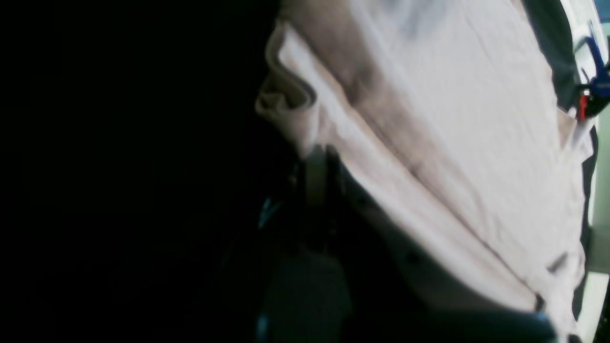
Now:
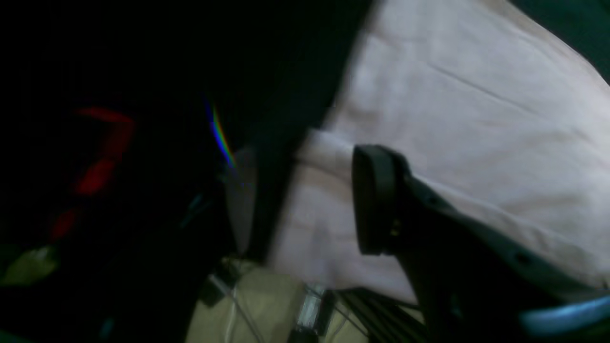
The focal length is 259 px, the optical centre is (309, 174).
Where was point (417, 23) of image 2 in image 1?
[332, 104]
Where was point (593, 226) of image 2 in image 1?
out of view
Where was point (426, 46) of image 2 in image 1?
[341, 149]
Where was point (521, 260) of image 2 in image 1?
on the gripper
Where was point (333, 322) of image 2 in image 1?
out of view
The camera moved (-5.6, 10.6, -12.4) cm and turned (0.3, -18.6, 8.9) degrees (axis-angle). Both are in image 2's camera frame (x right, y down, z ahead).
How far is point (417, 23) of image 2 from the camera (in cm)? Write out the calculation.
Same point in image 1: (332, 104)
Lens distortion: small
Without the rotation = (332, 104) rotated by (-0.3, 18.6, -8.9) degrees = (410, 90)
Parallax in y = 90 − 23 = 67 px
Pixels from centre = 90 − 174 = -84 px
Depth = (focal length × move down − pixels from centre × move ahead) / parallax = (259 × 10.6 − (-84) × (-12.4)) / 67 = (2745.4 − 1041.6) / 67 = 1703.8 / 67 = 25.4 cm
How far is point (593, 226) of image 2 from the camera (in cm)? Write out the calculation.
Same point in image 1: out of view, so can't triangulate
Depth by eye ≈ 29.7 cm
